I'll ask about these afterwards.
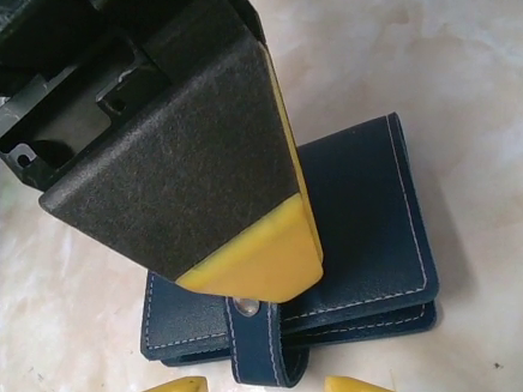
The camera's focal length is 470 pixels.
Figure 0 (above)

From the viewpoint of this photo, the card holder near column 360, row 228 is 14.9 centimetres away.
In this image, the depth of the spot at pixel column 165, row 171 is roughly 10.0 centimetres.
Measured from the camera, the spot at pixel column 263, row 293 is 12.3 centimetres away.
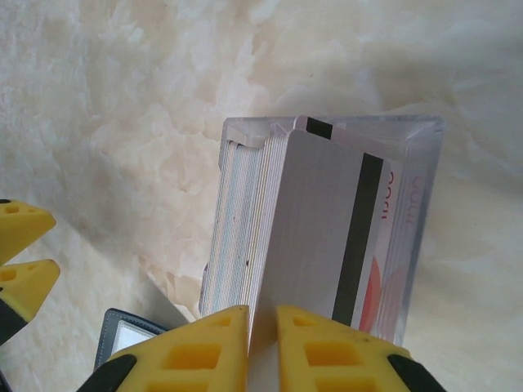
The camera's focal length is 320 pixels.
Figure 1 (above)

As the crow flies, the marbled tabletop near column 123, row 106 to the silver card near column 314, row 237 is 25.0 centimetres.
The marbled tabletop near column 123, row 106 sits 28.3 centimetres from the camera.
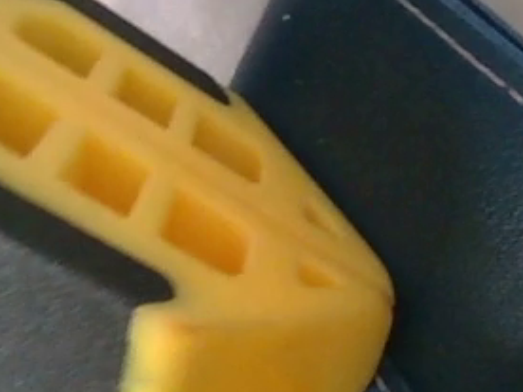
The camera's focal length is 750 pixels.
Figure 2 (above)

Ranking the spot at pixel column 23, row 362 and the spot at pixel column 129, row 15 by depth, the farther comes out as the spot at pixel column 129, row 15.
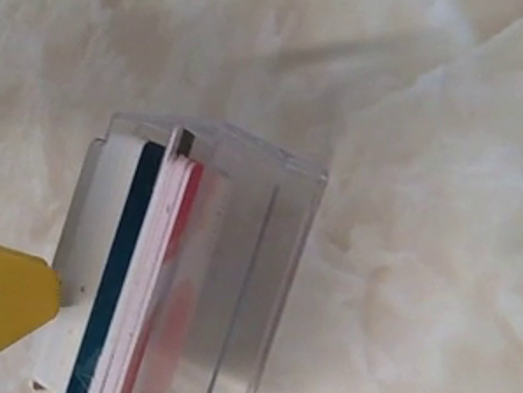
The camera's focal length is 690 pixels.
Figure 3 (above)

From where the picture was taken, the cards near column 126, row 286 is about 18.2 centimetres away.
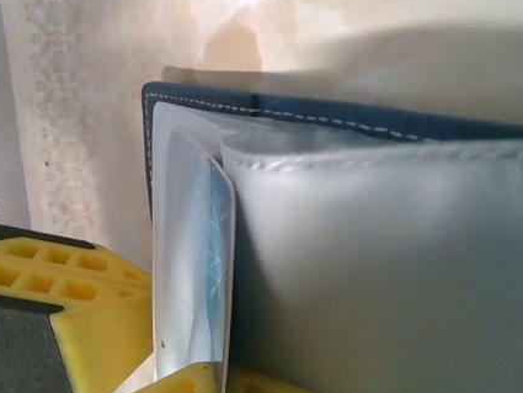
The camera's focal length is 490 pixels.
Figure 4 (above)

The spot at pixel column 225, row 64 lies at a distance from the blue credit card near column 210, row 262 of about 4.4 centimetres.
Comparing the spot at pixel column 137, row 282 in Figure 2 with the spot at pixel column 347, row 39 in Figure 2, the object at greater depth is the spot at pixel column 347, row 39 in Figure 2.
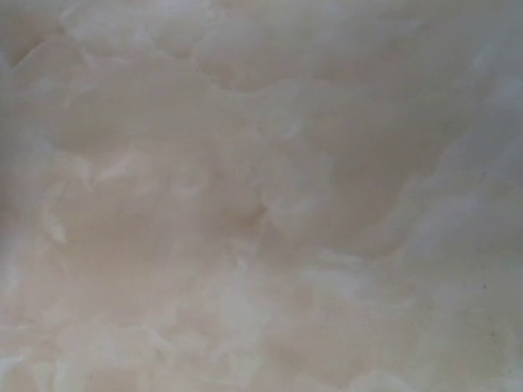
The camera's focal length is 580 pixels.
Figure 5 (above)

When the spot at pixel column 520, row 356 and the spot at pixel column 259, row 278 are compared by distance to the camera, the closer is the spot at pixel column 520, row 356.
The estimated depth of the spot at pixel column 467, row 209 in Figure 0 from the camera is 15.2 centimetres.
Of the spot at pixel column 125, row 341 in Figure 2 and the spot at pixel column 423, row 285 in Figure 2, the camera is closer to the spot at pixel column 125, row 341 in Figure 2.
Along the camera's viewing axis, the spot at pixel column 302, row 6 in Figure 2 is 10.5 centimetres out.
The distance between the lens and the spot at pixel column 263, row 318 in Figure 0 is 13.7 centimetres.
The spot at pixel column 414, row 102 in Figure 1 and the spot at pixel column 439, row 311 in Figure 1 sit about 10.0 centimetres from each other.
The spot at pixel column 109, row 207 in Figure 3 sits 20.3 centimetres from the camera.
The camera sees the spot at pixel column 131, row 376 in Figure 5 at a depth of 19.9 centimetres.
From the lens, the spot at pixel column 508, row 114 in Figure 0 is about 16.1 centimetres away.
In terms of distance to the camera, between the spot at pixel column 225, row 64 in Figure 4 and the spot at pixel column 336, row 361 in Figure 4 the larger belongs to the spot at pixel column 225, row 64 in Figure 4.
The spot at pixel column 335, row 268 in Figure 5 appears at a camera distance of 18.3 centimetres.
